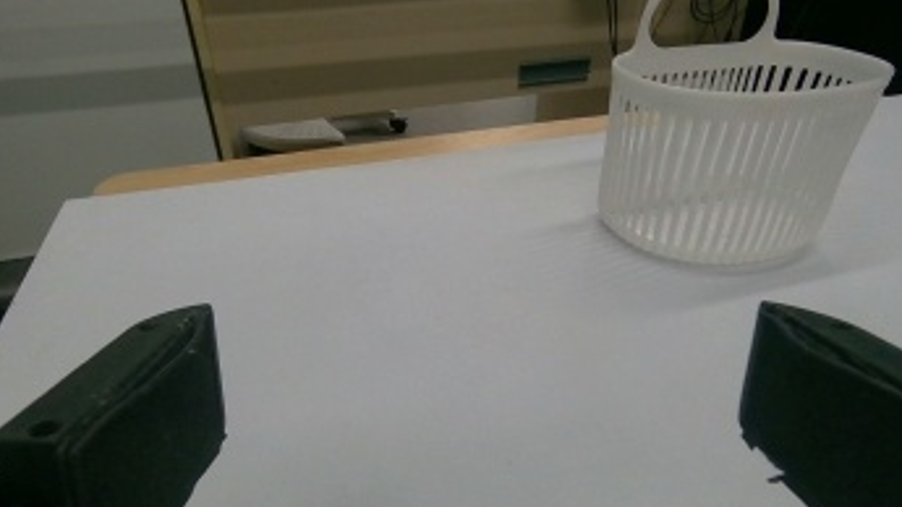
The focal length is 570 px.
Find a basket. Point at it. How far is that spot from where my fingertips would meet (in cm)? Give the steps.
Where the fingertips would meet: pixel (467, 330), depth ≈ 11.4 cm
Basket: pixel (733, 163), depth ≈ 26.7 cm
Ahead = object depth - fingertip depth = 26.7 - 11.4 = 15.3 cm
Right of the fingertips ≈ 13.9 cm
Down from the fingertips ≈ -6.9 cm
Straight-line distance = √(ahead² + right² + down²) = √(15.3² + 13.9² + (-6.9)²) = 21.8 cm
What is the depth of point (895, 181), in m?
0.391
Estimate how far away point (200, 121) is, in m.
1.319
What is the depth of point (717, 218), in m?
0.285
